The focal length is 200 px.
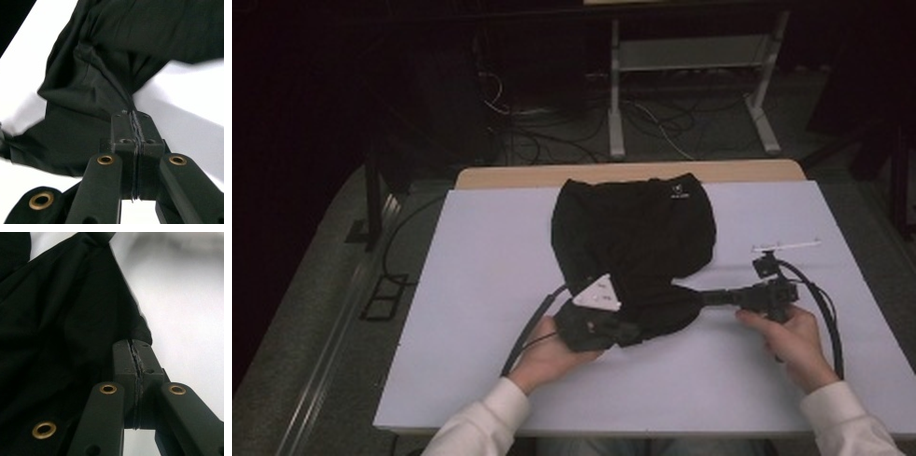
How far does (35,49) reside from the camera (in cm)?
36.4

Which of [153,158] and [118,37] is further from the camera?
[118,37]

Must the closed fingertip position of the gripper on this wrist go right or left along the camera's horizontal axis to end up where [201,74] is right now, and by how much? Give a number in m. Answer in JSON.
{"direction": "right", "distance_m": 0.054}

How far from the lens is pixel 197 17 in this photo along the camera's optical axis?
0.413 ft

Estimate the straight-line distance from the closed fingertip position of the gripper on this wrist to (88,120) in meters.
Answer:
0.081

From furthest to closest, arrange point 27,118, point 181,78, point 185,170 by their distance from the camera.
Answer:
point 27,118 → point 181,78 → point 185,170

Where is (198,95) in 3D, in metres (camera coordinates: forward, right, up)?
(0.136, 0.058, 0.011)

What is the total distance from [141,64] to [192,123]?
6.7 centimetres

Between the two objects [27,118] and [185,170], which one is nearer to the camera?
[185,170]

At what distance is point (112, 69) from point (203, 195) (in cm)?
14.2

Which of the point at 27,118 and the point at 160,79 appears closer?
the point at 160,79

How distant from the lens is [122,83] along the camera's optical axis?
171 mm

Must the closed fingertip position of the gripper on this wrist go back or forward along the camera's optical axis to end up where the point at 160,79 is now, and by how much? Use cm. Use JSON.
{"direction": "forward", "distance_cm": 4.8}

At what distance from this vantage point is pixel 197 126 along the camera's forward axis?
128 mm

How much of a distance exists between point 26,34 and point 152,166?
18.35 inches

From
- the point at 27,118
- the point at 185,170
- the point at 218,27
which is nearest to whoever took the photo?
the point at 185,170

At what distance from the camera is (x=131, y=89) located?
0.172 meters

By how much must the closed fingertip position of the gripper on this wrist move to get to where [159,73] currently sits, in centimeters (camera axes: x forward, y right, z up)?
(5.1, 3.1, 3.8)

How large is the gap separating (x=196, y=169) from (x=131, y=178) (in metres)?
0.025

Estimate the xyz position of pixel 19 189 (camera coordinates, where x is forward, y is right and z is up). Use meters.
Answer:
(0.228, -0.106, -0.088)

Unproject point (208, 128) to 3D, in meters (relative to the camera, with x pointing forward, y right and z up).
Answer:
(0.124, 0.059, -0.010)

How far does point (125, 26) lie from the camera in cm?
17.6

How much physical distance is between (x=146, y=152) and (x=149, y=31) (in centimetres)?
11.7

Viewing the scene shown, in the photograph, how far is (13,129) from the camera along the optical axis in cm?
29.8

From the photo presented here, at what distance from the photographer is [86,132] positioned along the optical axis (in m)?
0.184

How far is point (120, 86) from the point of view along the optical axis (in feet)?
0.552

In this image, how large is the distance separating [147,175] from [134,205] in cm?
6.8
